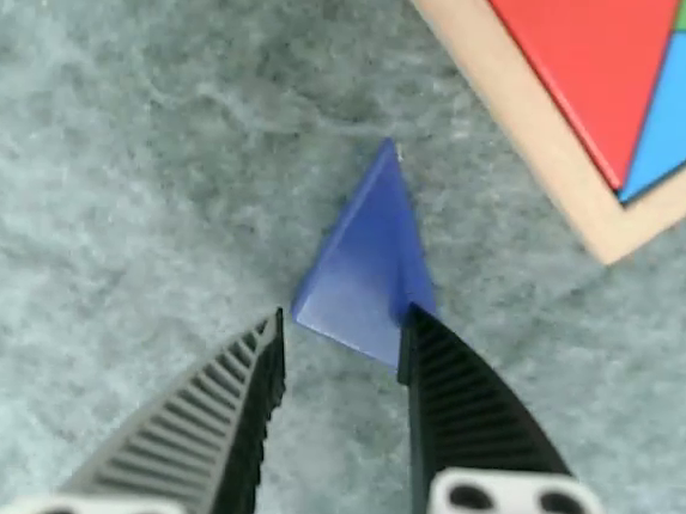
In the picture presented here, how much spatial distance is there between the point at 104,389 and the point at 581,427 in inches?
4.85

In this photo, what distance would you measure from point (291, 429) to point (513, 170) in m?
0.085

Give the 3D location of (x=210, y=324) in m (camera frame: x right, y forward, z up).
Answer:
(-0.032, 0.130, -0.016)

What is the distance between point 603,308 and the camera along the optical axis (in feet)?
0.427

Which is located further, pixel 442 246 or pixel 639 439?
pixel 639 439

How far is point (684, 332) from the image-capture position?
0.135 meters

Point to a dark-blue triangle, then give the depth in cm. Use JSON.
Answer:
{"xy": [370, 256], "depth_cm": 11.9}

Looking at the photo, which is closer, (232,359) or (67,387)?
(232,359)

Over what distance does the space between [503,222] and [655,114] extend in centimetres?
3.5

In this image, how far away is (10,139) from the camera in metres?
0.111

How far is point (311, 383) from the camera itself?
0.449 feet

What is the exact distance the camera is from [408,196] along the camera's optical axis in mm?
117

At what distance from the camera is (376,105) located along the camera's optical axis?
109 mm

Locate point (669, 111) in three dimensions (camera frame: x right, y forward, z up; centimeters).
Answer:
(6.2, 10.5, 2.8)

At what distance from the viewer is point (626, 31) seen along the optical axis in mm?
98

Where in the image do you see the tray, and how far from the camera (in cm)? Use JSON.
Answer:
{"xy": [514, 87], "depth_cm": 10.1}

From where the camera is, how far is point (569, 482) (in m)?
0.078

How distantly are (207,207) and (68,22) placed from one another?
4.4cm

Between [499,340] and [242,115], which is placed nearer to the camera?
[242,115]
